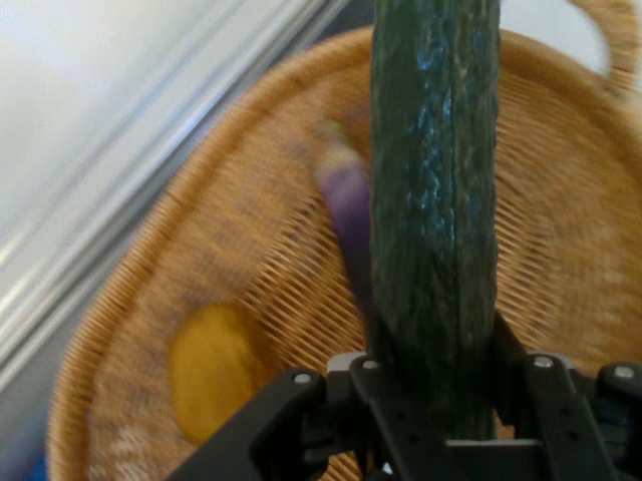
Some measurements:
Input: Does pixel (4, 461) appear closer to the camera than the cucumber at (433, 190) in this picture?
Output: No
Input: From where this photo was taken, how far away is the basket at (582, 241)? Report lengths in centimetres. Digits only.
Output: 35.1
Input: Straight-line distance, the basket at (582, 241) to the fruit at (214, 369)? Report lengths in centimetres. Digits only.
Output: 22.1
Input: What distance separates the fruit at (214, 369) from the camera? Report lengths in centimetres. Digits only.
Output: 33.5
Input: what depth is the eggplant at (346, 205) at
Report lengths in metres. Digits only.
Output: 0.359
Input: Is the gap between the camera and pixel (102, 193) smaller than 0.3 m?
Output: No
